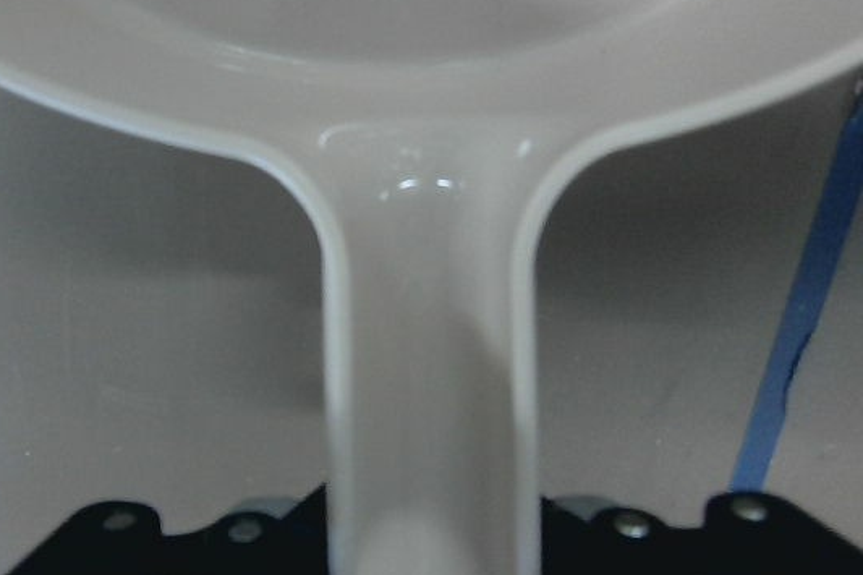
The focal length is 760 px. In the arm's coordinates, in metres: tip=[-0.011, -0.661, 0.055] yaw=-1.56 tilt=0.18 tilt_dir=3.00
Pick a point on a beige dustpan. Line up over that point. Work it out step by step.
Beige dustpan: at (428, 373)
Where the gripper would land: (412, 455)
Gap right in the picture ~ 0.003 m
Gap up in the picture ~ 0.019 m
Picture right, in the arm's axes = (cos(yaw), sin(yaw)) = (cos(-1.56), sin(-1.56)) = (0.011, -1.000)
Picture up, in the arm's axes = (-sin(yaw), cos(yaw)) = (1.000, 0.011)
Move = gap right * picture right + gap up * picture up = 0.003 * (0.011, -1.000) + 0.019 * (1.000, 0.011) = (0.019, -0.003) m
Target = tip + move = (-0.011, -0.661) + (0.019, -0.003) = (0.008, -0.664) m
Distance to move = sqrt(0.019**2 + (-0.003)**2) = 0.019 m
Lined up already (within 0.02 m)? 0.019 < 0.02, so yes
